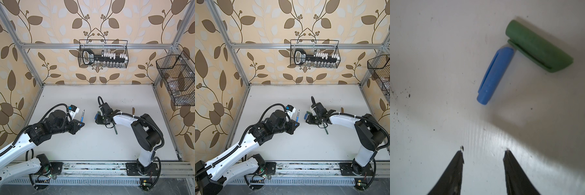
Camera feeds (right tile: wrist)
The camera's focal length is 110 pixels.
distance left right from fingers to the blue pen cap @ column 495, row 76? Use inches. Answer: right 0.5
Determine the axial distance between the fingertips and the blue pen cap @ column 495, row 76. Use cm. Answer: 4.2
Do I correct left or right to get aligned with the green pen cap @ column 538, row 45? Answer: right
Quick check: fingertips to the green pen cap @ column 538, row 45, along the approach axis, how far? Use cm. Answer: 3.1
